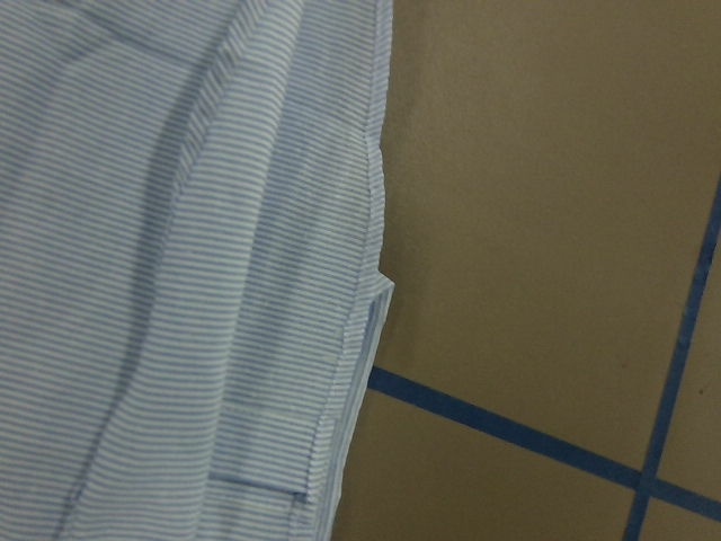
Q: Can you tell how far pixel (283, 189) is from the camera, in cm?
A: 20.9 centimetres.
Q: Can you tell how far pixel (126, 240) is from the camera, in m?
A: 0.189 metres.
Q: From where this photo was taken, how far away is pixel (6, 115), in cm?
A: 18.1 centimetres.
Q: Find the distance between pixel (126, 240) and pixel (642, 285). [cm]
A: 25.0 centimetres.
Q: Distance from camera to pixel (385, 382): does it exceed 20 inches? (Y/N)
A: N.
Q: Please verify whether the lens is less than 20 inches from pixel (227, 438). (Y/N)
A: Y.
